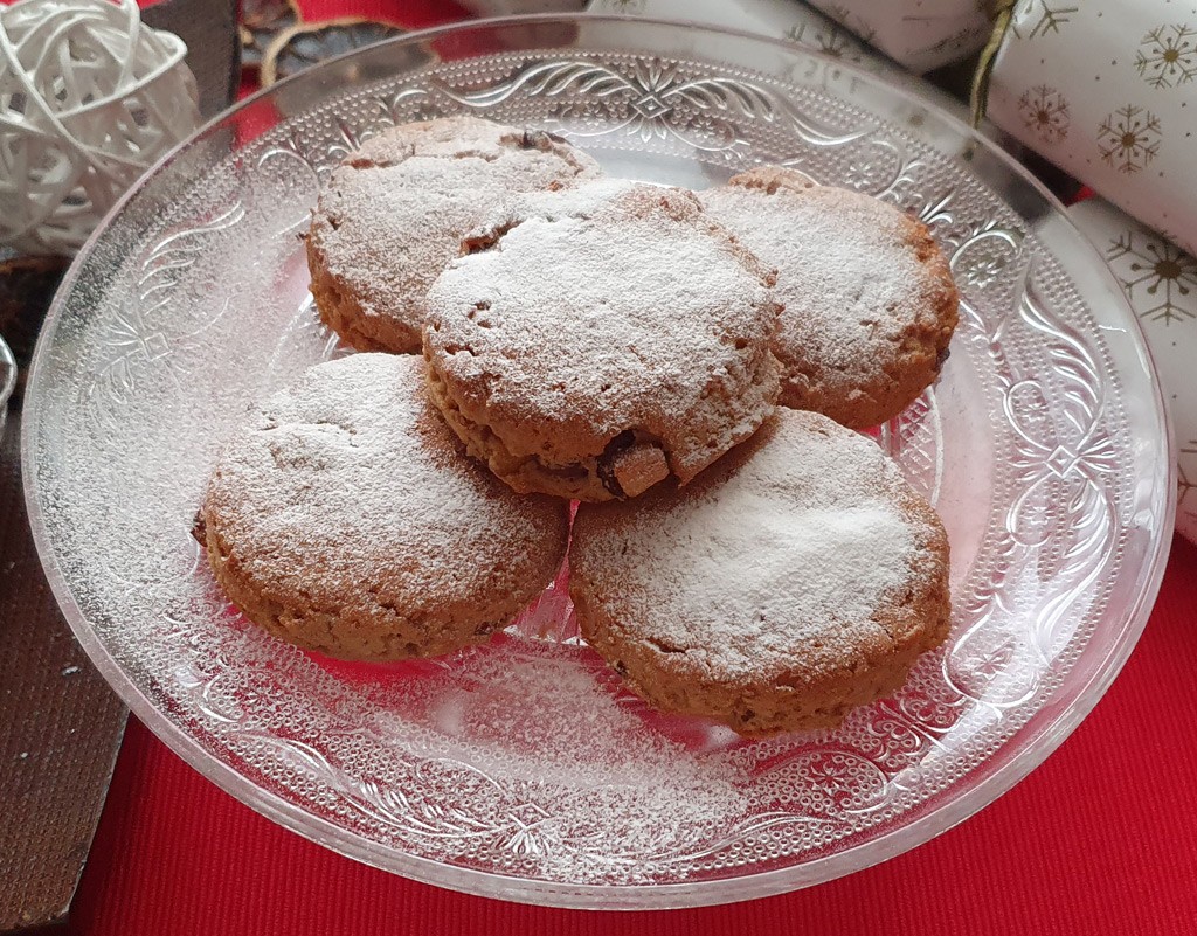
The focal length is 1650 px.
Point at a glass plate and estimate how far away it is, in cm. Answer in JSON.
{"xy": [544, 697], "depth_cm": 28.3}
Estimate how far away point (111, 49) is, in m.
0.330
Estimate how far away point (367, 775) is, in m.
0.269
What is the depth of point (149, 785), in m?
0.304
